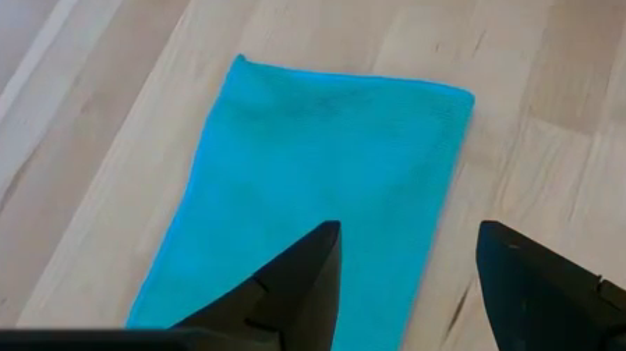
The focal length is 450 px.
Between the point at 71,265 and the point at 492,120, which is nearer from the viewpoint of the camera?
the point at 492,120

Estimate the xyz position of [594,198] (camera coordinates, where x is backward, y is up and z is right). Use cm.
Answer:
(-24.0, -1.3, 16.1)

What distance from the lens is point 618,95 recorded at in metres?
0.25

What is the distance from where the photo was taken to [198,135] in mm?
298

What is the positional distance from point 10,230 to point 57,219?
3.1 centimetres

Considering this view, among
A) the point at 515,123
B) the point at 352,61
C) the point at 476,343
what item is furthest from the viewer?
the point at 352,61

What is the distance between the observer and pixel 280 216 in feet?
0.89

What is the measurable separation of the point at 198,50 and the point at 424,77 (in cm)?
15.2

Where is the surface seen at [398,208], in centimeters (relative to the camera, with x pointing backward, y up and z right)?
(-25.8, -1.9, 5.0)

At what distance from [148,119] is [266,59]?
86 millimetres

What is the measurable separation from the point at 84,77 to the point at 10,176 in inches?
3.12

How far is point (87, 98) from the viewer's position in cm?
32.1

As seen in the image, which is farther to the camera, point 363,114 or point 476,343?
point 363,114

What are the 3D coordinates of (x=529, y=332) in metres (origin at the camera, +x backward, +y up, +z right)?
(-0.076, -0.028, 0.038)

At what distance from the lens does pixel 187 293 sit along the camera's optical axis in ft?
0.89

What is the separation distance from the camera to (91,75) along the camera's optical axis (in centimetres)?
32.5

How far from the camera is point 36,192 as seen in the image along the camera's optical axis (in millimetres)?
310

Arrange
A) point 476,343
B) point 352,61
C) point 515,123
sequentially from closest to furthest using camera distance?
1. point 476,343
2. point 515,123
3. point 352,61

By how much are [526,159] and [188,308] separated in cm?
21.5

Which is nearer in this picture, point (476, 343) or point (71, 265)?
point (476, 343)

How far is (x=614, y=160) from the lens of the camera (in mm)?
242

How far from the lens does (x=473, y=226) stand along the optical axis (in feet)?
0.82

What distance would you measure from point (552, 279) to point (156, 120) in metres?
0.28
